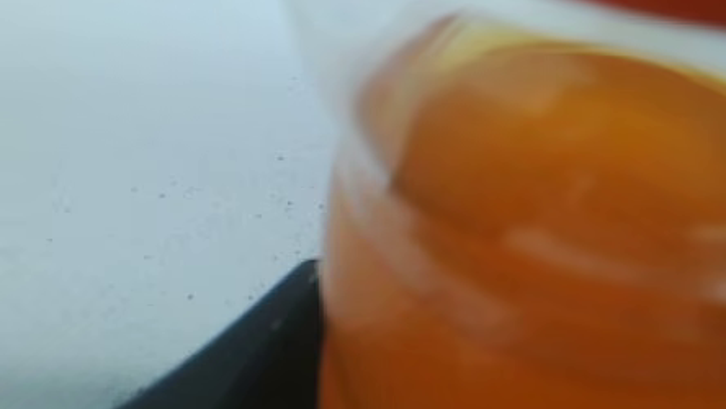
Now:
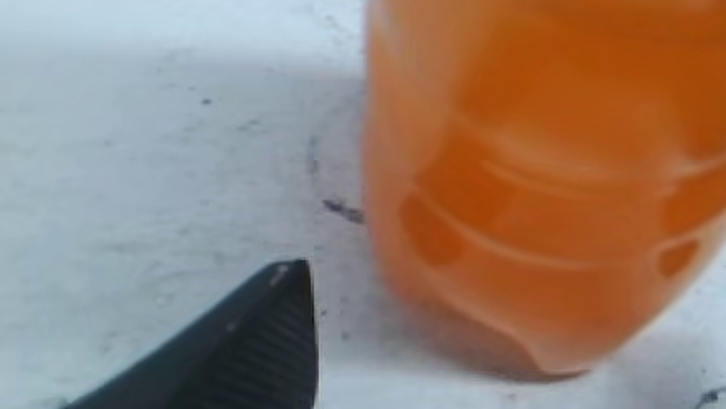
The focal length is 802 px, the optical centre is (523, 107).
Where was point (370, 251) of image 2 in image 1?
out of view
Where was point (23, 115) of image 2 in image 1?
out of view
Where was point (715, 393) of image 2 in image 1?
out of view
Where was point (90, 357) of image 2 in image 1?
out of view
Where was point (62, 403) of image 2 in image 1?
out of view
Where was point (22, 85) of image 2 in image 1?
out of view
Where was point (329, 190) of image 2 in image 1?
out of view
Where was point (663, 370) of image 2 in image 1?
out of view
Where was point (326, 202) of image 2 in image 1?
out of view
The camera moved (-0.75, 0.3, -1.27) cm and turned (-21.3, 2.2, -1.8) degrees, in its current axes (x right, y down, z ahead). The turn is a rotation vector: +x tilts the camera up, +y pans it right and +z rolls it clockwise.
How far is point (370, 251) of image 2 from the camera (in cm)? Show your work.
Same point in image 1: out of view, so can't triangulate
Depth by eye ≈ 14.7 cm
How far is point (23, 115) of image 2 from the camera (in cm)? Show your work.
Same point in image 1: out of view, so can't triangulate
Depth by eye ≈ 15.2 cm
